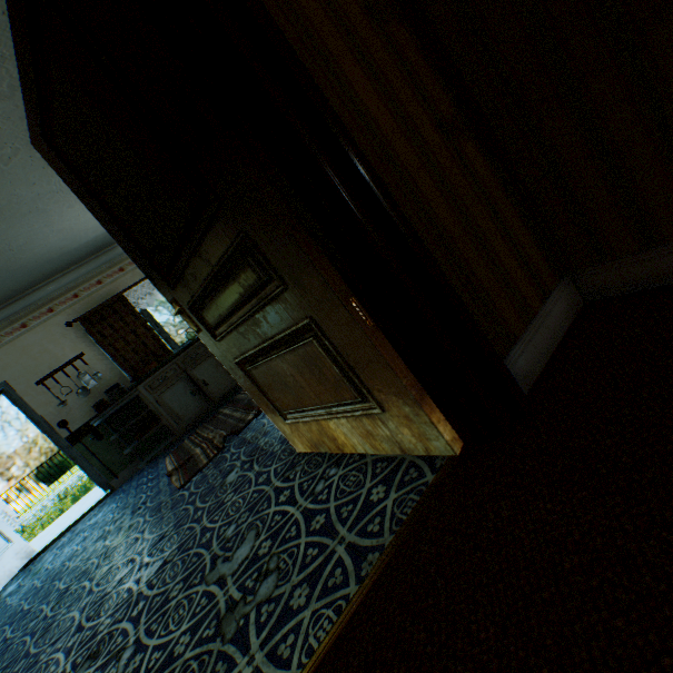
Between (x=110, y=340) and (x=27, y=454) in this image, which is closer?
(x=110, y=340)

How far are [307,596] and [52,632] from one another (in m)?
2.45

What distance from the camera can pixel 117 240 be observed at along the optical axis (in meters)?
1.98

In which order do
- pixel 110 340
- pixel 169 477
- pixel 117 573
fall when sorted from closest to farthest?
pixel 117 573 < pixel 169 477 < pixel 110 340

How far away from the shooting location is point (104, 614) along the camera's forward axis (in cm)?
214

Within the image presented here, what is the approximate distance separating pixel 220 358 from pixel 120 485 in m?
5.09

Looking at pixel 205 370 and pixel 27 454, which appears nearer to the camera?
pixel 205 370

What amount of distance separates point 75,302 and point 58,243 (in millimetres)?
1282

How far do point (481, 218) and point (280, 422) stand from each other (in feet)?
5.07

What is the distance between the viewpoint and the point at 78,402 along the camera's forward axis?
5.66 meters

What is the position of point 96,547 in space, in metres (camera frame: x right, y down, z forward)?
(-2.37, 2.08, 3.54)

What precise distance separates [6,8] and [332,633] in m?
3.66

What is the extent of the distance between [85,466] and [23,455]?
69297 millimetres

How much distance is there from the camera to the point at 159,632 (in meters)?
1.61

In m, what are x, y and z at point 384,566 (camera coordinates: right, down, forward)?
(0.15, 0.72, 1.11)

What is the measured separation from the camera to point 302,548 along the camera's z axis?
1.45 metres

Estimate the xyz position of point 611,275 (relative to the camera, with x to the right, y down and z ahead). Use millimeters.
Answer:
(1131, -252, 1454)

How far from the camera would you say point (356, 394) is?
146cm

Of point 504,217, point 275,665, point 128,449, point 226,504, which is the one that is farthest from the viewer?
point 128,449

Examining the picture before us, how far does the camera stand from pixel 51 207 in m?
4.11

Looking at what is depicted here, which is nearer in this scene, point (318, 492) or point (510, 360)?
point (510, 360)

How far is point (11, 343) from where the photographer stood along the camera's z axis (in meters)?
5.39

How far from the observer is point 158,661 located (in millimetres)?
1441
